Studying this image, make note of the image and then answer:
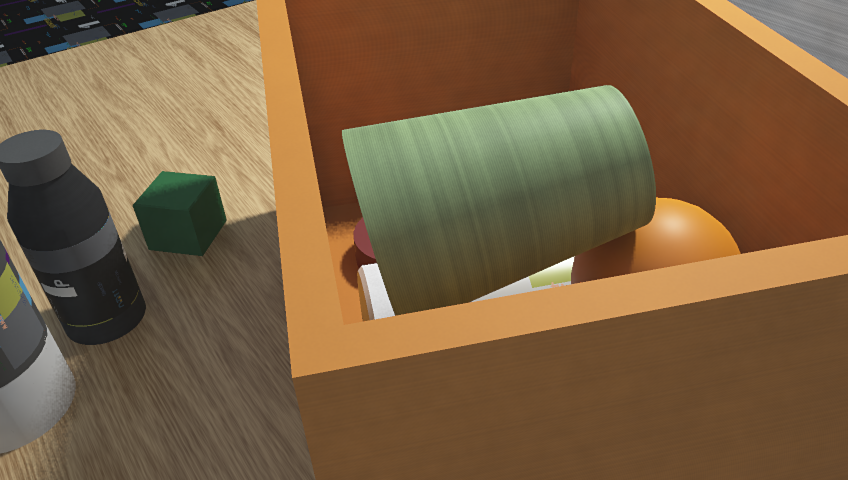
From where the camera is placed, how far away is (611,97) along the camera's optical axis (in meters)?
0.218

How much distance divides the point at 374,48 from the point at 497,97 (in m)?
0.089

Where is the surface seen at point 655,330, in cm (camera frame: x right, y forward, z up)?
(5.5, 16.5, -2.1)

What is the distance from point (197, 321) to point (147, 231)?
0.078 meters

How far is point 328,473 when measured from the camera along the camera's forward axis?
0.172 metres

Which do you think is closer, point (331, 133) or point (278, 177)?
point (278, 177)

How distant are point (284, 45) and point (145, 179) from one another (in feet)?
0.916

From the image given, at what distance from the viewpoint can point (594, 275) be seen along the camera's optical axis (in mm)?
247

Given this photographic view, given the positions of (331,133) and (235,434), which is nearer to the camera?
(235,434)

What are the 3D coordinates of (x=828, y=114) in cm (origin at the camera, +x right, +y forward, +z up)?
(13.8, 23.8, 4.3)

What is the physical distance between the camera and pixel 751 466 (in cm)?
21.9

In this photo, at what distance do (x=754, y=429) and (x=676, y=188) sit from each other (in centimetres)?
16.4

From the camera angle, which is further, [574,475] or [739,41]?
[739,41]

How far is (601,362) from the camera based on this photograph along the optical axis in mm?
168

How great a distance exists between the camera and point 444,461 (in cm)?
18.0

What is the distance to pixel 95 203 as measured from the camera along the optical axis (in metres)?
0.350

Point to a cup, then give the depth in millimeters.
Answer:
(498, 191), 204 millimeters

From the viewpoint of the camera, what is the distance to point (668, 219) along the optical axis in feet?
0.791
